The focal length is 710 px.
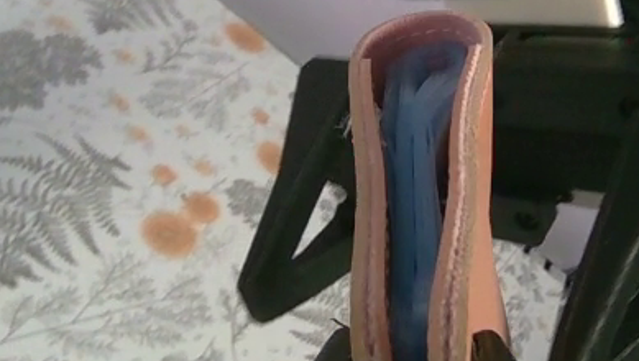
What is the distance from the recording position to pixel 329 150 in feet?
0.664

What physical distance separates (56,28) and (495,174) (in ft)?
1.661

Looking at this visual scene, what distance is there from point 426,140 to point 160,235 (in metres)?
0.462

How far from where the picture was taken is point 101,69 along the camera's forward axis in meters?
0.617

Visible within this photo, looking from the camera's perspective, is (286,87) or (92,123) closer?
(92,123)

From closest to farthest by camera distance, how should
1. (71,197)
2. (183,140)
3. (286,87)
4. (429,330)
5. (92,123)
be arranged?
(429,330), (71,197), (92,123), (183,140), (286,87)

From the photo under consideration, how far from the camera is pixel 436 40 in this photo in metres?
0.099

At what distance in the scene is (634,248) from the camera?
14.2 cm

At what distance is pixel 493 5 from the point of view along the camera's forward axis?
196mm

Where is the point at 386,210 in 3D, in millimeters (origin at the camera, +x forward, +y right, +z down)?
(90, 9, 4)

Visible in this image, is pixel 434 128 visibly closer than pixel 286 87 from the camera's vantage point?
Yes

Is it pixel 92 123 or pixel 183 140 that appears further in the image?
pixel 183 140

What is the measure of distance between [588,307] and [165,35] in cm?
61.2

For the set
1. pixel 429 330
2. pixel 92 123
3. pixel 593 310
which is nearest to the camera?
pixel 429 330

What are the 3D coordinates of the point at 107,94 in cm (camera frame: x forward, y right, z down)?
(60.2, -17.1, -7.2)

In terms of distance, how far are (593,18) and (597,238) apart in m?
0.069

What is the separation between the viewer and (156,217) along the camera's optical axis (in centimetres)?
54.2

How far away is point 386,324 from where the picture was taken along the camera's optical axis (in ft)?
0.270

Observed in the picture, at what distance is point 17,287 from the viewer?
1.498 feet

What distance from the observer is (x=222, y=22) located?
75.8 centimetres

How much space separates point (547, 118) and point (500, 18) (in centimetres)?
3.4

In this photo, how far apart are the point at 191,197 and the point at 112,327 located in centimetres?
13.2

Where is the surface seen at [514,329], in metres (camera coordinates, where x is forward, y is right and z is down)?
(0.661, 0.183, 0.138)
